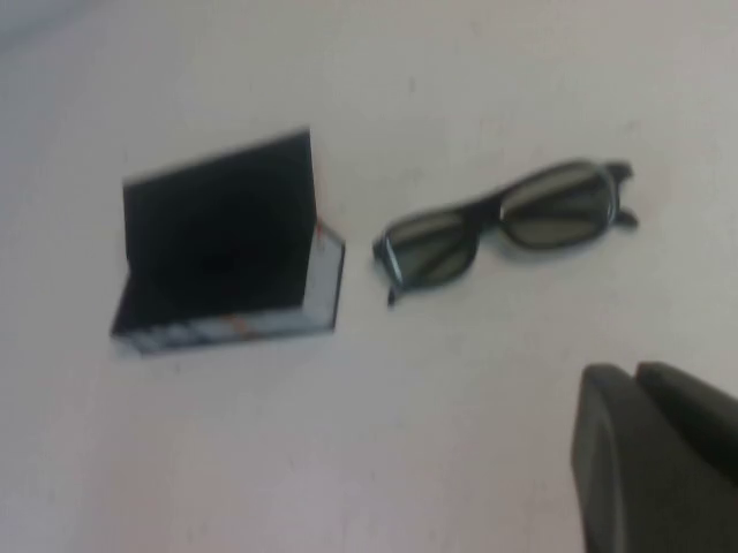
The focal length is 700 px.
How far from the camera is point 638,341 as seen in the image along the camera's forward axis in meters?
0.348

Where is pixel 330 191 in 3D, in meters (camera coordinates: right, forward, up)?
(-0.027, 0.514, 0.073)

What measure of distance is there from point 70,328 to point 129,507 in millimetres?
208

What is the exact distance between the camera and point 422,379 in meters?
0.400

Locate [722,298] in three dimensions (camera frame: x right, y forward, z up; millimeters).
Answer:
(171, 339, -4)

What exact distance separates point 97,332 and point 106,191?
0.549 ft

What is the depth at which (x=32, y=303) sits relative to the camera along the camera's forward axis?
67.1 cm

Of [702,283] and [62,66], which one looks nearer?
[702,283]

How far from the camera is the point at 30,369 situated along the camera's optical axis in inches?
24.71

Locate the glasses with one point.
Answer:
[504,220]

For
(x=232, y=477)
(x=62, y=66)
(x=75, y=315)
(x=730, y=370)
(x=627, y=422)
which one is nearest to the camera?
(x=627, y=422)

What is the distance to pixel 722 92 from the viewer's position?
1.282ft

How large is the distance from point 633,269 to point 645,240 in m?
0.018

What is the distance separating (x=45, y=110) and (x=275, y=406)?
2.018ft

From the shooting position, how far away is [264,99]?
61.8cm

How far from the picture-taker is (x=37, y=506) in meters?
0.533

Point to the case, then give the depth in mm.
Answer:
(225, 247), 468 mm

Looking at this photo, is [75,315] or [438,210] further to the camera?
[75,315]

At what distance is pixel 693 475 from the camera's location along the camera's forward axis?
0.072 meters
